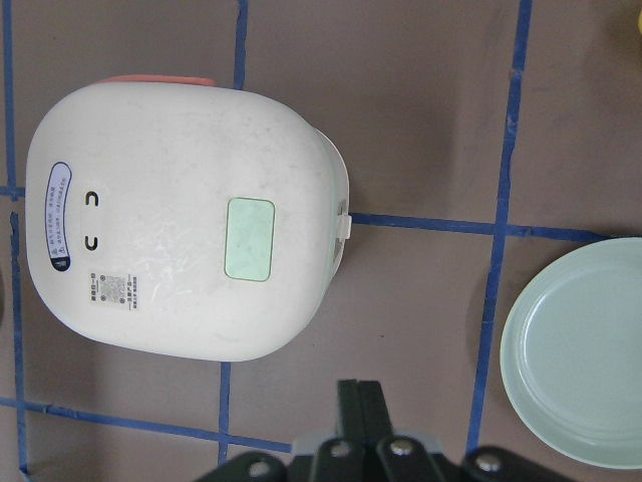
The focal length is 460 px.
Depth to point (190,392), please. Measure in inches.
19.1
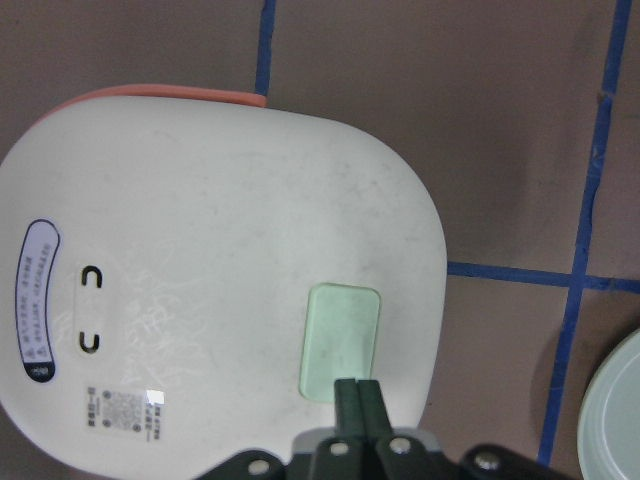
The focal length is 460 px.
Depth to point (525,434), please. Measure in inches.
14.3
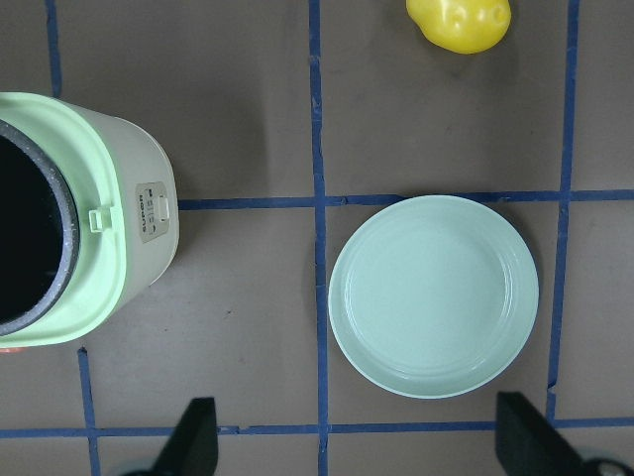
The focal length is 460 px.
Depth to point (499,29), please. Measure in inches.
15.2
